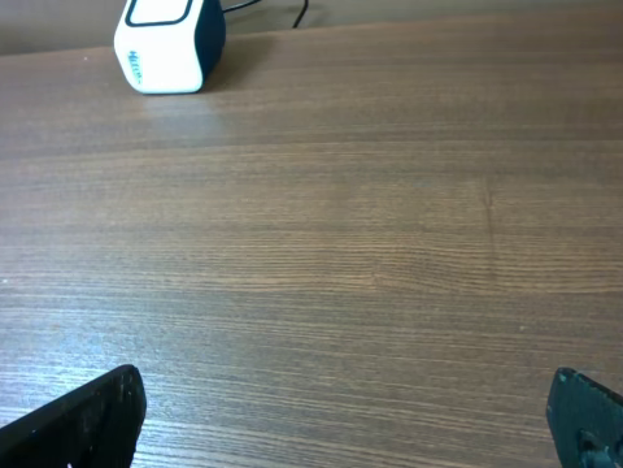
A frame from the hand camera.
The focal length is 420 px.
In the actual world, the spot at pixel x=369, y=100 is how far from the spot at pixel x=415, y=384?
~272 millimeters

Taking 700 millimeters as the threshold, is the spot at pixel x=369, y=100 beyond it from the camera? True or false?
false

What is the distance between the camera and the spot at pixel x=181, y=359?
~253 millimeters

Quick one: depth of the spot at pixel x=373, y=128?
~367 millimeters

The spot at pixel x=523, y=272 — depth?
~246 millimeters

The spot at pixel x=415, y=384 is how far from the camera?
~217 millimeters

